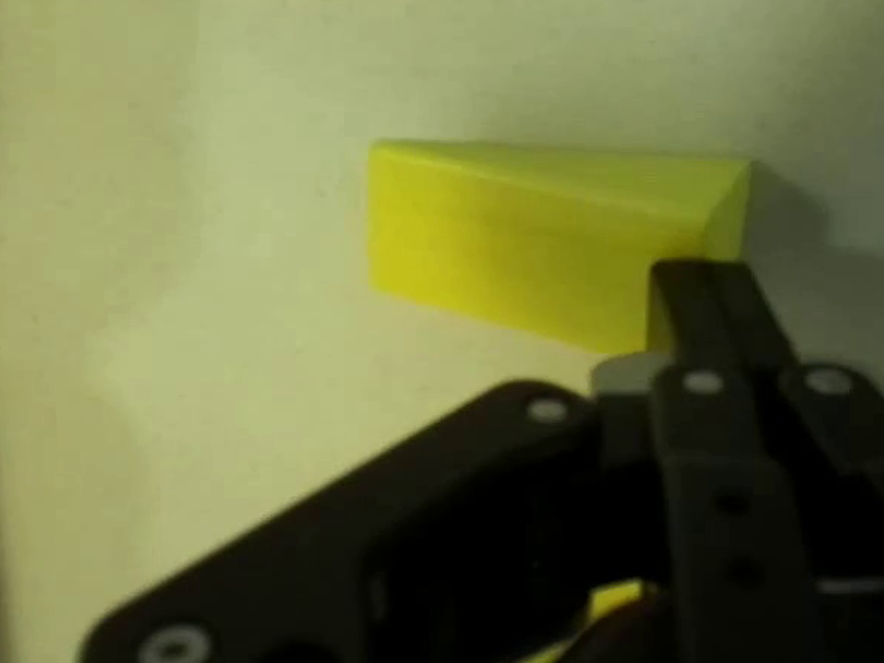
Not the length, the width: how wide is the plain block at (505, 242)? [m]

About 0.032 meters.

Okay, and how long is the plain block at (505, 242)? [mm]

Roughly 60 millimeters at its longest.

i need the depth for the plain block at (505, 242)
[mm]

Depth: 182 millimeters.

